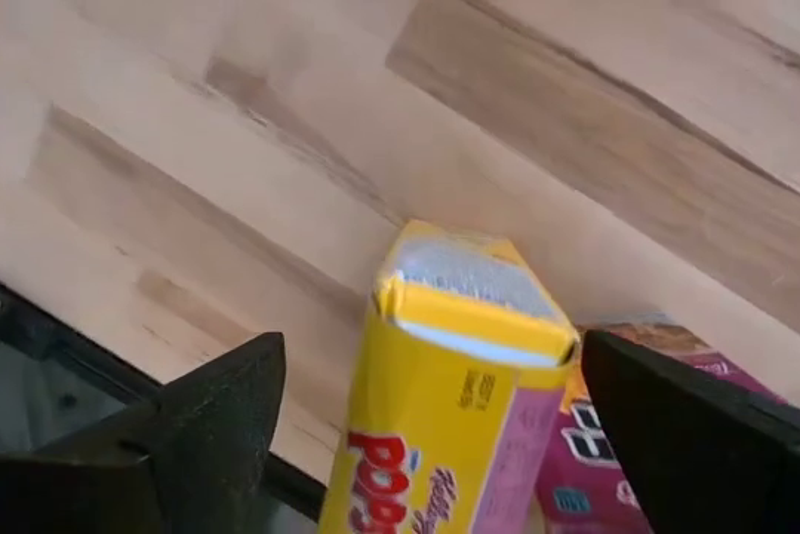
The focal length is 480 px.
Determine whether the yellow cereal box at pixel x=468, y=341 is within 2 inches of the end-effector fingertips. Yes or no?

Yes

